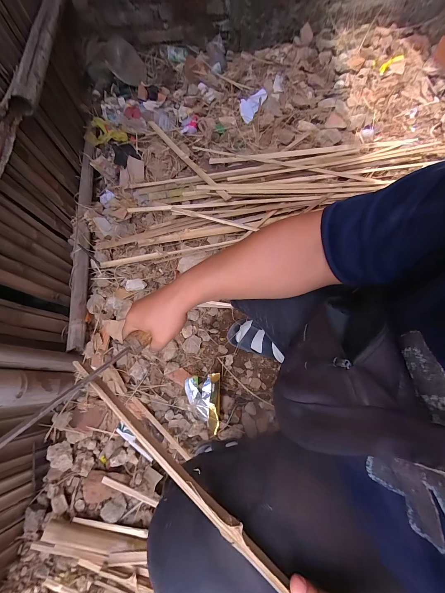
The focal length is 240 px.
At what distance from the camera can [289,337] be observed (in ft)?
1.377

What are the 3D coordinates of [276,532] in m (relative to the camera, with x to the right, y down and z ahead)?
(0.064, 0.278, 0.287)

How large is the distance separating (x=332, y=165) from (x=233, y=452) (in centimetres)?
95.4

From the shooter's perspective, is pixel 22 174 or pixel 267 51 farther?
pixel 267 51

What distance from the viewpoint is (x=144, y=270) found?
0.801 metres

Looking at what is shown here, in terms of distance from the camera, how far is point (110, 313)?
0.758 m

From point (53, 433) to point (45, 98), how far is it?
3.371ft

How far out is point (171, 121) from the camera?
3.348 feet

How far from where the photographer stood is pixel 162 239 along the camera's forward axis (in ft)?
2.707

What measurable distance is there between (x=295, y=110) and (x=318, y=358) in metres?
1.170

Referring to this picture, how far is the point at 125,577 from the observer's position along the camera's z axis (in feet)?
1.649

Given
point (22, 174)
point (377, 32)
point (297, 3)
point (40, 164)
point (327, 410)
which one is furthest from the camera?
point (377, 32)

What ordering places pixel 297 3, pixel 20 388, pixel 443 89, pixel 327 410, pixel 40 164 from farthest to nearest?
pixel 297 3 → pixel 443 89 → pixel 40 164 → pixel 20 388 → pixel 327 410

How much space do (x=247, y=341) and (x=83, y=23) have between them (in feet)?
4.959

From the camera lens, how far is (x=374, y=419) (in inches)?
7.94

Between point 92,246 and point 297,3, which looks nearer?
point 92,246

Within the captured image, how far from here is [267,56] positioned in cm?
112.9

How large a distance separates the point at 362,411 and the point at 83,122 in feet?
4.373

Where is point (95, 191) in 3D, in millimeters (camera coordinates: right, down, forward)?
(-503, -418, 963)

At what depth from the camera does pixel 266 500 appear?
1.009 ft

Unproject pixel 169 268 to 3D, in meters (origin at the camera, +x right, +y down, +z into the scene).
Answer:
(-0.182, -0.095, 0.829)

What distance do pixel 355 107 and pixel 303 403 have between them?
1285 millimetres
